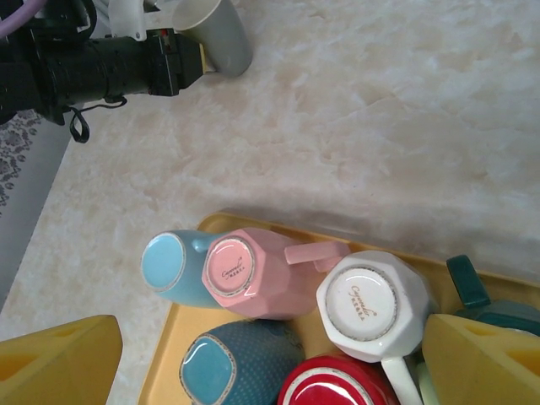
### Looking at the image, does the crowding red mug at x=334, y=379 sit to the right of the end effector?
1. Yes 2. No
1

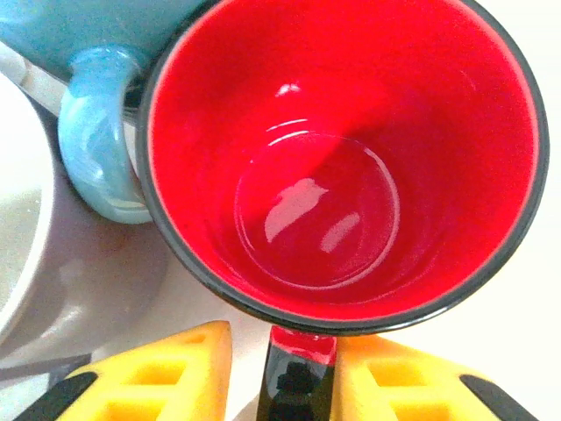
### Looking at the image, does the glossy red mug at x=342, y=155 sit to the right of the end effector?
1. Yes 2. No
1

